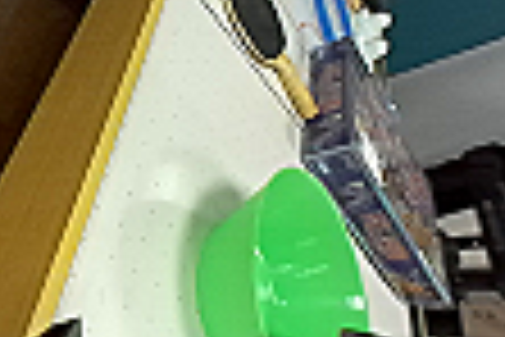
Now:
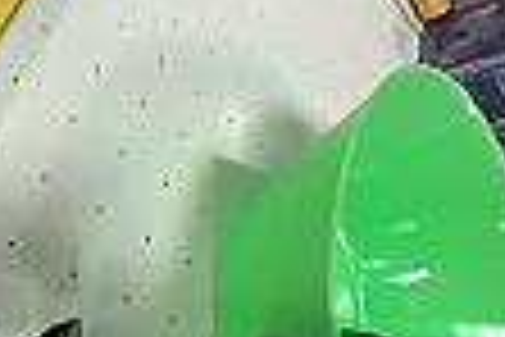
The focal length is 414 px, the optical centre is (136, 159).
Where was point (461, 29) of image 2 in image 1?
[325, 126]
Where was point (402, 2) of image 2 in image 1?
[290, 108]
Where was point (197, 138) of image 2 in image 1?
[184, 201]
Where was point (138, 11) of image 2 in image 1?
[154, 134]
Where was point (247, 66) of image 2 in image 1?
[205, 159]
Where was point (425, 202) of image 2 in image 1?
[301, 234]
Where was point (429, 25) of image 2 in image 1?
[308, 122]
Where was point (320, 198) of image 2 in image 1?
[249, 230]
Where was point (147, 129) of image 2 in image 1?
[161, 198]
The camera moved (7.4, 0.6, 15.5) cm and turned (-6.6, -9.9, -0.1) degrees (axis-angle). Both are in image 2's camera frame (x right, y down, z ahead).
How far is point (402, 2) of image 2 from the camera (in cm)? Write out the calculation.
In image 1: (290, 108)
Lens distortion: small
With the camera's turn undone = (290, 108) rotated by (6.6, 9.9, 0.1) degrees = (383, 52)
Disparity in y = 52 − 2 = 50 px
Pixels from centre = 52 − 159 = -107 px
Depth = (focal length × move down − pixels from centre × move ahead) ÷ disparity = (414 × 0.6 − (-107) × 15.5) ÷ 50 = (248.4 − (-1658.5)) ÷ 50 = 1906.9 ÷ 50 = 38.1 cm
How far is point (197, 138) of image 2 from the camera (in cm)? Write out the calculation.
In image 1: (184, 201)
Lens distortion: small
With the camera's turn undone = (184, 201) rotated by (6.6, 9.9, 0.1) degrees = (258, 154)
Disparity in x = 258 − 197 = 61 px
Pixels from centre = 258 − 136 = 122 px
Depth = (focal length × move right − pixels from centre × move ahead) ÷ disparity = (414 × 7.4 − 122 × 15.5) ÷ 61 = (3063.6 − 1891) ÷ 61 = 1172.6 ÷ 61 = 19.2 cm
